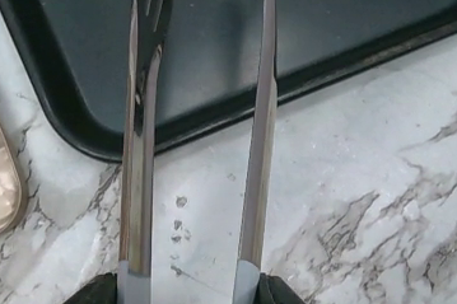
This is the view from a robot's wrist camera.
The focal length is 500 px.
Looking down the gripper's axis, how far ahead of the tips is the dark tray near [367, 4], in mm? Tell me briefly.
The gripper's remaining advance to be level with the dark tray near [367, 4] is 166 millimeters.
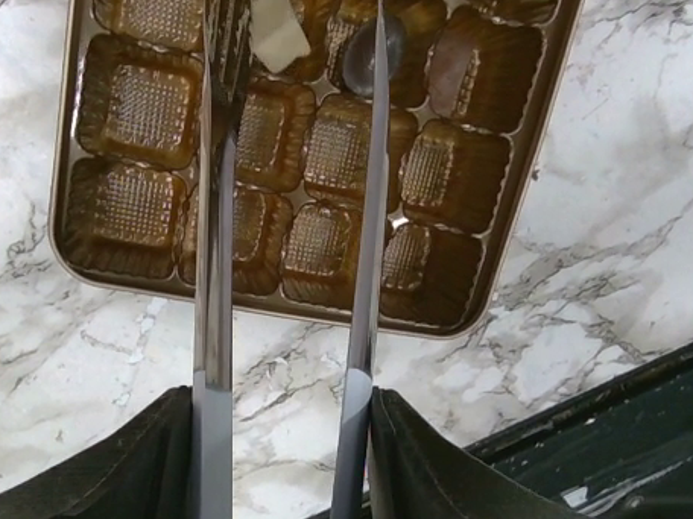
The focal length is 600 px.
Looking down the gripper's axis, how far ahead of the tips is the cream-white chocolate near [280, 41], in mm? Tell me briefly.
The gripper's remaining advance to be level with the cream-white chocolate near [280, 41] is 152 millimeters.
